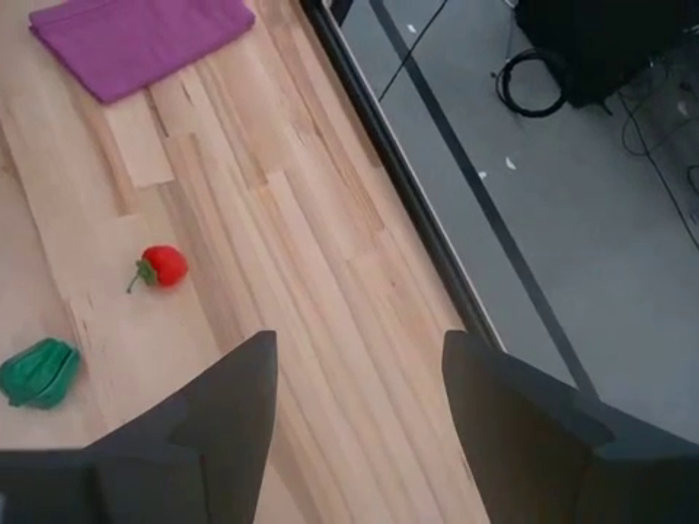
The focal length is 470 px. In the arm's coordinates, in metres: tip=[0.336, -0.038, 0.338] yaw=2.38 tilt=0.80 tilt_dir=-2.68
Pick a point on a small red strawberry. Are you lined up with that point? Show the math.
Small red strawberry: pixel (162, 264)
Where the gripper would land, going straight down: (204, 422)
Error right in the image ≈ -0.053 m
Error up in the image ≈ 0.134 m
Image right, in the arm's axes = (cos(yaw), sin(yaw)) = (cos(2.38), sin(2.38)) = (-0.724, 0.690)
Image up, in the arm's axes = (-sin(yaw), cos(yaw)) = (-0.690, -0.724)
Move = error right × image right + error up × image up = -0.053 × (-0.724, 0.690) + 0.134 × (-0.690, -0.724) = (-0.054, -0.134) m
Goal = tip + move = (0.336, -0.038) + (-0.054, -0.134) = (0.282, -0.172) m
Length of the move = √((-0.054)² + (-0.134)²) = 0.144 m
Lined up (within 0.02 m)? 0.144 ≥ 0.02, so no
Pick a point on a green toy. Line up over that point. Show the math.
Green toy: pixel (37, 376)
Where the gripper would land, going straight down: (204, 422)
Error right in the image ≈ -0.132 m
Error up in the image ≈ 0.029 m
Image right, in the arm's axes = (cos(yaw), sin(yaw)) = (cos(2.38), sin(2.38)) = (-0.724, 0.690)
Image up, in the arm's axes = (-sin(yaw), cos(yaw)) = (-0.690, -0.724)
Move = error right × image right + error up × image up = -0.132 × (-0.724, 0.690) + 0.029 × (-0.690, -0.724) = (0.076, -0.112) m
Goal = tip + move = (0.336, -0.038) + (0.076, -0.112) = (0.412, -0.150) m
Length of the move = √(0.076² + (-0.112)²) = 0.135 m
Lined up before moving (within 0.02 m)? 0.135 ≥ 0.02, so no
